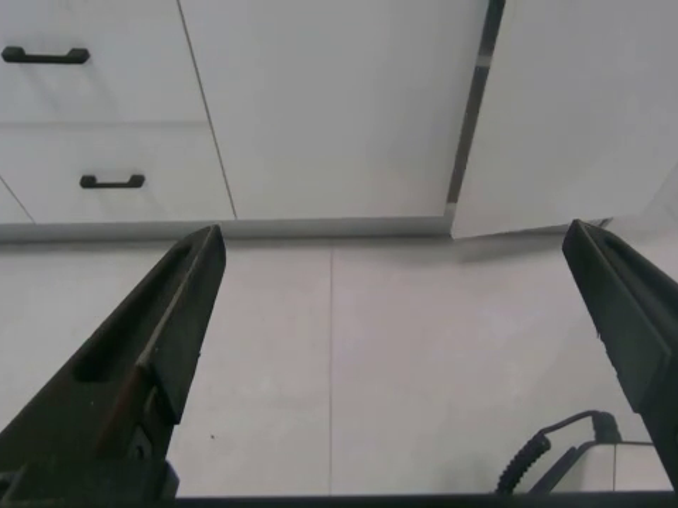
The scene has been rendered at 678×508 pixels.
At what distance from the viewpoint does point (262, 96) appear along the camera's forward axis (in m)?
0.66

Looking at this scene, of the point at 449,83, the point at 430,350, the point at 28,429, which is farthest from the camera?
the point at 430,350

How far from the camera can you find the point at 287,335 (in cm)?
80.4

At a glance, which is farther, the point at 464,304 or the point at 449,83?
the point at 464,304

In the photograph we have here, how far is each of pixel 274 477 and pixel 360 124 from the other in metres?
0.54

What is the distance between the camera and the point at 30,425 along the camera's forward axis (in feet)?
0.24

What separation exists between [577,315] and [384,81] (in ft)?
1.83

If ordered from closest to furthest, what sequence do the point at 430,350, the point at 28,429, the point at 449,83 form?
the point at 28,429 < the point at 449,83 < the point at 430,350

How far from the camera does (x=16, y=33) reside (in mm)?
593

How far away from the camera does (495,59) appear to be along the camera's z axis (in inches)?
24.61

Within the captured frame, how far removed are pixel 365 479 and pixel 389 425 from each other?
0.09 m

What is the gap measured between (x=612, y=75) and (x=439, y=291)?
447 mm

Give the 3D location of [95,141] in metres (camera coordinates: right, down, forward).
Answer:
(-0.369, -0.170, 0.712)

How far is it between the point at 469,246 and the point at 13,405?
84.3cm

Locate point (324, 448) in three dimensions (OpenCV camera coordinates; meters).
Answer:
(-0.022, 0.292, 0.686)

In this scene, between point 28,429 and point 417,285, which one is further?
point 417,285

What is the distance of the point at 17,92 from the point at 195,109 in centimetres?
24.0

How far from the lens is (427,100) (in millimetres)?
669

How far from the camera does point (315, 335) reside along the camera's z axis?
0.80 meters

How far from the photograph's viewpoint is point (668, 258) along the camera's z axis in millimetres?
959

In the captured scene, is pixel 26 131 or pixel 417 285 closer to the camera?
pixel 26 131

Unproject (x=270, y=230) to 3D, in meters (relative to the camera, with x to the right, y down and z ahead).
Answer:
(-0.135, -0.046, 0.917)

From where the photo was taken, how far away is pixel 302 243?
3.060ft
